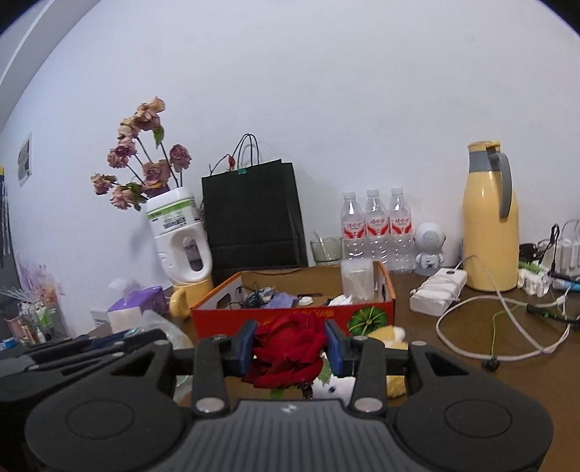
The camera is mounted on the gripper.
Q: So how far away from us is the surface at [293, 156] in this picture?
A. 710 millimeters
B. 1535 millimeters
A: A
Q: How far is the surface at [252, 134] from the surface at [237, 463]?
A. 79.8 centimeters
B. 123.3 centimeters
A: A
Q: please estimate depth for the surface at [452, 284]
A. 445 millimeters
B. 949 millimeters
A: A
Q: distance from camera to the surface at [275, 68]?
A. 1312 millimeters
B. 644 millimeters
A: B
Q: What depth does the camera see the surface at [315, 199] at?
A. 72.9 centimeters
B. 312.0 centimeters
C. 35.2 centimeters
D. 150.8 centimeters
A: A
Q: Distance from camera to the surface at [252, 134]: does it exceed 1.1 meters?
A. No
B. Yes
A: A
